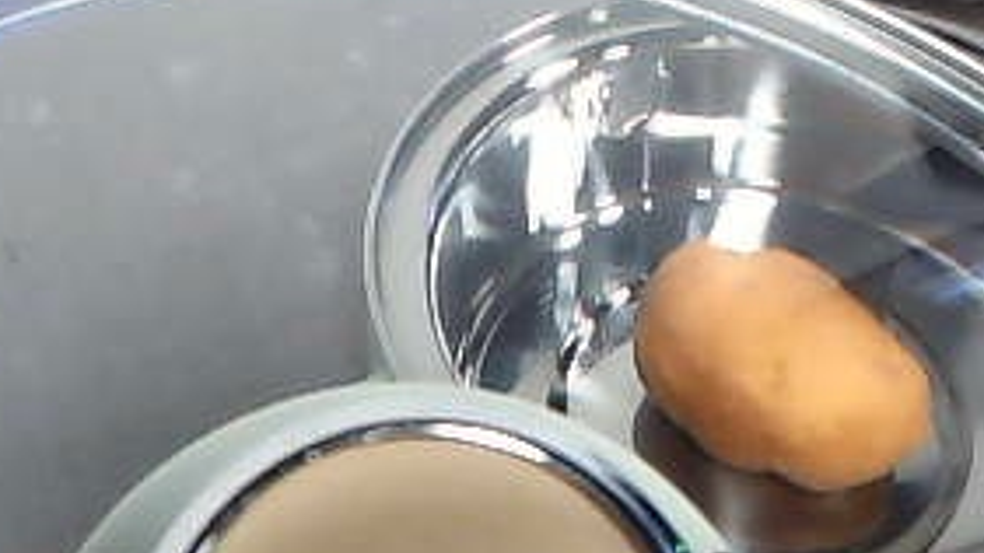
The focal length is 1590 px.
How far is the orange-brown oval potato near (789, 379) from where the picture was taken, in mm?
Looks like 468 mm.
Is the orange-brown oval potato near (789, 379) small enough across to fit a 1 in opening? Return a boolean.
false
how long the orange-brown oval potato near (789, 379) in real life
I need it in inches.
Approximately 3.7 in.
